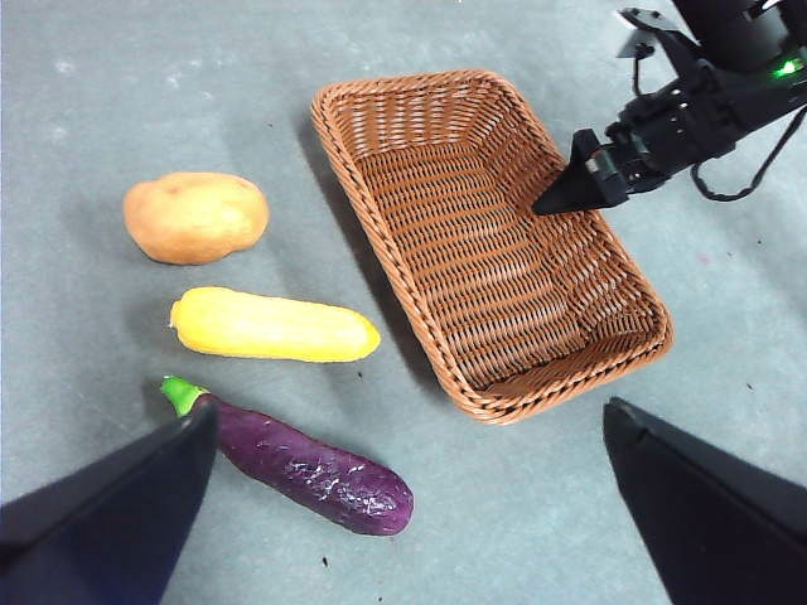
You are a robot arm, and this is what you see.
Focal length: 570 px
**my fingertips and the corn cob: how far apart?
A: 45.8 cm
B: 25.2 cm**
B

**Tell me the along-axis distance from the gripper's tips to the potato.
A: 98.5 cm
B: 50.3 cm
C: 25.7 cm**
C

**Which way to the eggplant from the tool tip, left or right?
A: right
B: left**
B

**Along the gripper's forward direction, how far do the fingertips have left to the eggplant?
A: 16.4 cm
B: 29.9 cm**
A

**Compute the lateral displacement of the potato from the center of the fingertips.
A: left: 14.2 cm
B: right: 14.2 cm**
A

